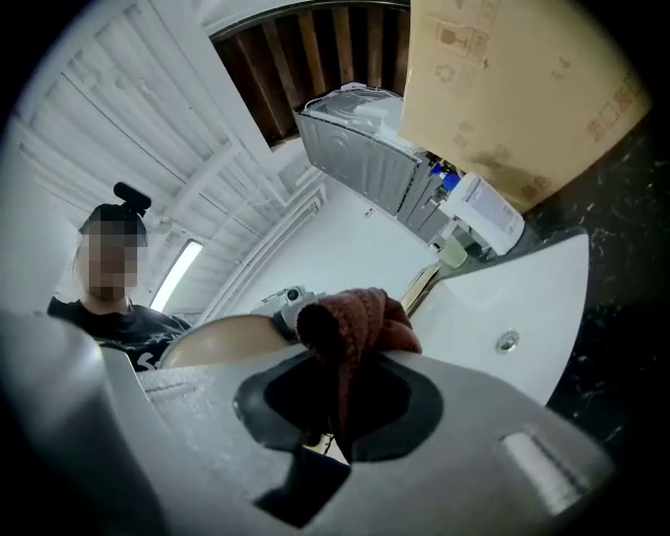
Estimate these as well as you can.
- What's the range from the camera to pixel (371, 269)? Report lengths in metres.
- 2.45 meters
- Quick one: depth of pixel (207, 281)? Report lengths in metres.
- 2.06 meters
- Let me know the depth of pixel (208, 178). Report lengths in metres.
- 1.15 meters
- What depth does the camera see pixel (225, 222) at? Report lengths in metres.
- 1.74 meters
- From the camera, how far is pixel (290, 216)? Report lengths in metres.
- 2.36 meters
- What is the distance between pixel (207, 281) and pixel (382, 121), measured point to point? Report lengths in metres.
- 2.85 meters
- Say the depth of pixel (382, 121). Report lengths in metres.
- 0.59 meters
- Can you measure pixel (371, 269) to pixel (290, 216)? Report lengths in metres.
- 1.52 meters
